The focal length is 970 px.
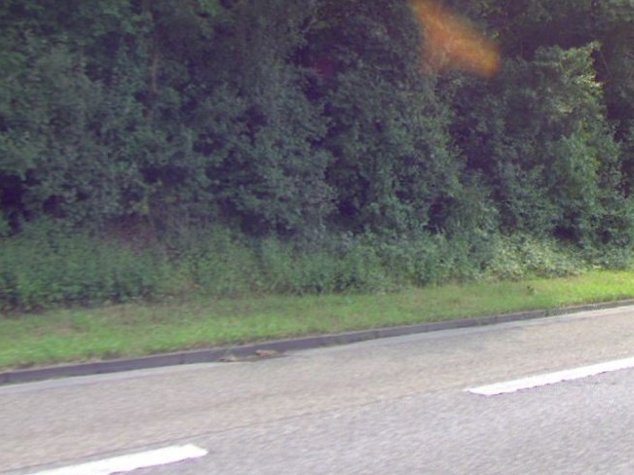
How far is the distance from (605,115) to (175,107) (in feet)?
45.1

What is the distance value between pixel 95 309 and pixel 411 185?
887cm

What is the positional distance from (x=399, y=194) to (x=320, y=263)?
454 cm

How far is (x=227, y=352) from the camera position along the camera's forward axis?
33.5 ft

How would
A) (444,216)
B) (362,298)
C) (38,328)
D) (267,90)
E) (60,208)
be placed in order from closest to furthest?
1. (38,328)
2. (60,208)
3. (362,298)
4. (267,90)
5. (444,216)

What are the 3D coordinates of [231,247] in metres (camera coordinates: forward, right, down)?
(14.83, -1.34, 0.14)

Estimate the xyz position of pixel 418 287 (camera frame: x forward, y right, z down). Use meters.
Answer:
(16.44, 1.65, 0.80)

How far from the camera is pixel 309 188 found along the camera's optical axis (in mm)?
16457

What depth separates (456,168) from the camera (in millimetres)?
19883

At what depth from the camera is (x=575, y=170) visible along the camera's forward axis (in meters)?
22.4

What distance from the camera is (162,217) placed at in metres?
15.1

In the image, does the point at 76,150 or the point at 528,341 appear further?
the point at 76,150

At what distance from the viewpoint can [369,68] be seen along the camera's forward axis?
700 inches

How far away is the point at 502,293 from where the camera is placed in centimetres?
1579

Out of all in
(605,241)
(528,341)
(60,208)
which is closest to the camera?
(528,341)

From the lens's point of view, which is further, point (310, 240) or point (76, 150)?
point (310, 240)

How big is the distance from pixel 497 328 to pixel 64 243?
572 cm

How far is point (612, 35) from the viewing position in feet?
84.1

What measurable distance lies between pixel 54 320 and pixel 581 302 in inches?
332

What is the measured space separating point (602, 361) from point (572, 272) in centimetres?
1018

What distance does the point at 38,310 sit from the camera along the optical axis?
11475mm

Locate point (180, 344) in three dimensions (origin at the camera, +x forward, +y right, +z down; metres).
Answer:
(9.94, -1.41, 1.06)
